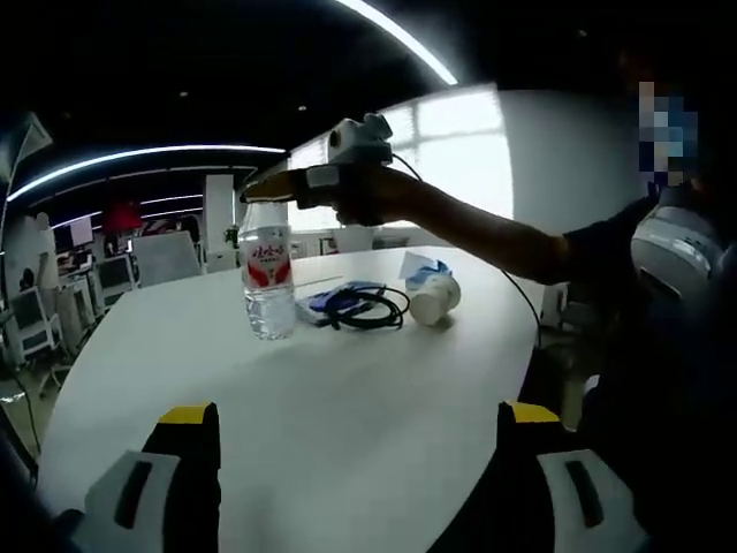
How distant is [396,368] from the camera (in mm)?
256

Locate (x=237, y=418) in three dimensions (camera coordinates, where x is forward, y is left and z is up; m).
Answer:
(0.168, 0.109, -0.108)

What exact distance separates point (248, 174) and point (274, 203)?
6.561m

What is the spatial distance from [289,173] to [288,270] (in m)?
0.102

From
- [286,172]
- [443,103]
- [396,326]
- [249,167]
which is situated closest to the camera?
[286,172]

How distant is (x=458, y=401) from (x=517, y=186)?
2.507 m

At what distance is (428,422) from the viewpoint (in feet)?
0.561

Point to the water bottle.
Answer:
(266, 283)

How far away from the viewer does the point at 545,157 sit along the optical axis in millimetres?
1599

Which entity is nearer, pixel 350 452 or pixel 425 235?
pixel 350 452

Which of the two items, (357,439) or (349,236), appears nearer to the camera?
(357,439)

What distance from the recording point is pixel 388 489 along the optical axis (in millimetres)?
113

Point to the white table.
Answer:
[346,415]

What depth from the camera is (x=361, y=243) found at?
91.58 inches

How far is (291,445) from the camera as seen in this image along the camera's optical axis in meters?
0.148

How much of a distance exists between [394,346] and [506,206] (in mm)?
2425

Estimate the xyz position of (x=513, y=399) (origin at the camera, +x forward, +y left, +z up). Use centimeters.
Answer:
(18.1, -13.8, -9.9)

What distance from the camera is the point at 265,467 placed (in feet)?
0.408

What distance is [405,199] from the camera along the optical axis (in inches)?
10.51

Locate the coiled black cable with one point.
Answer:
(366, 308)

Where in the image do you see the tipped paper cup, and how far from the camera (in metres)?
[437,298], 0.346 metres
